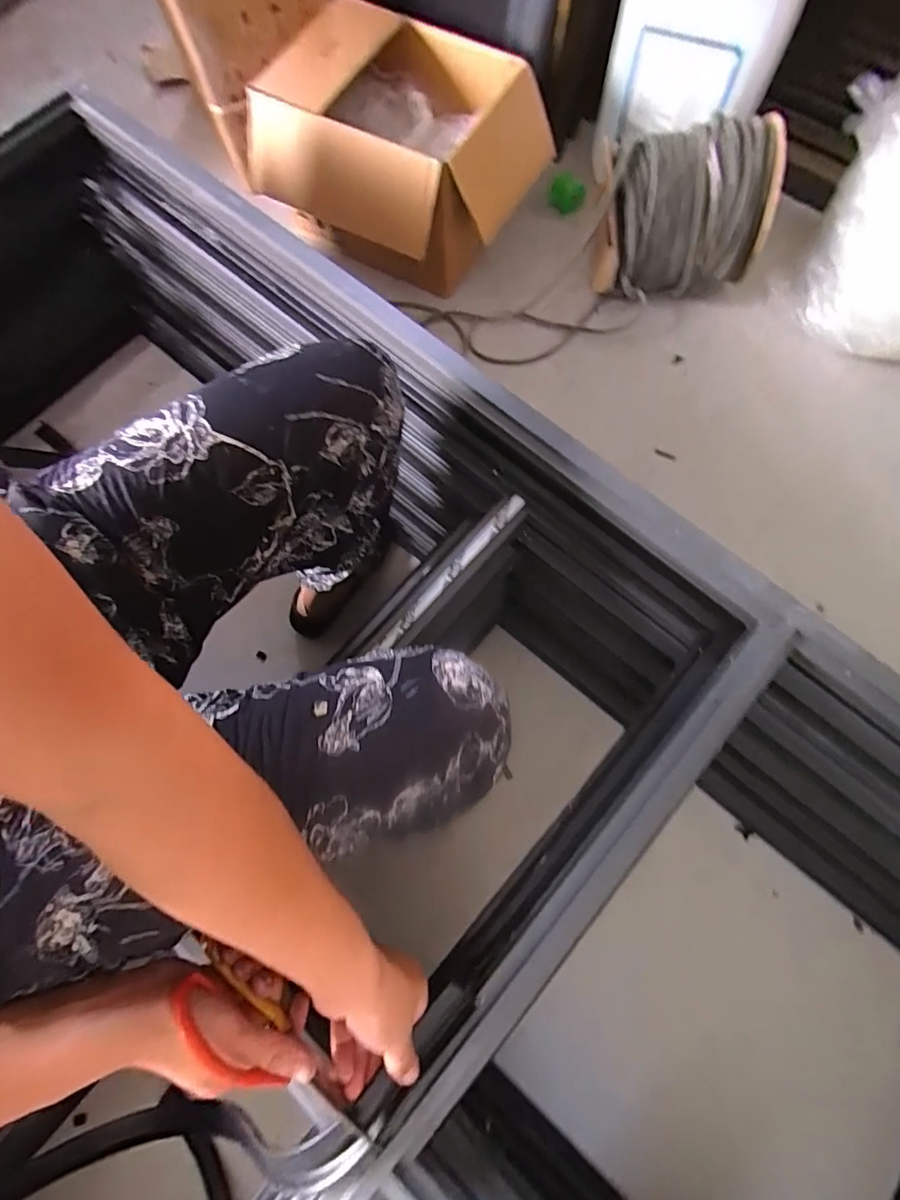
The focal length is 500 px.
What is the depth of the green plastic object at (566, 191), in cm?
110.9
